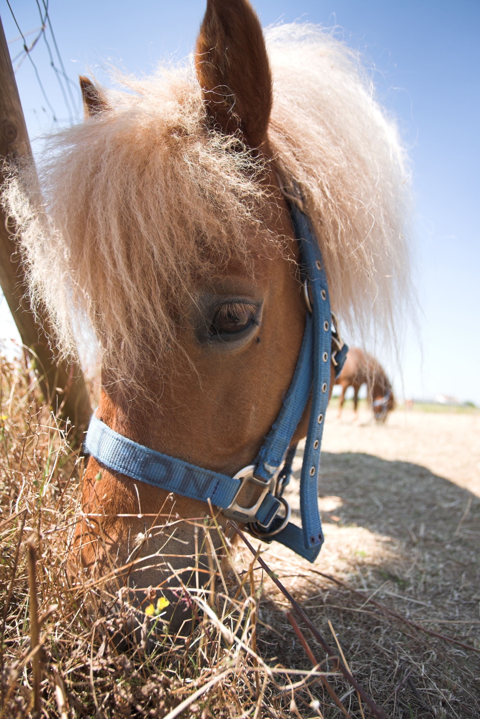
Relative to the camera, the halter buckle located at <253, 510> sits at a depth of 38 cm.
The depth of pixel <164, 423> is 34 cm.
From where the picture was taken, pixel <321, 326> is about 40 cm away.
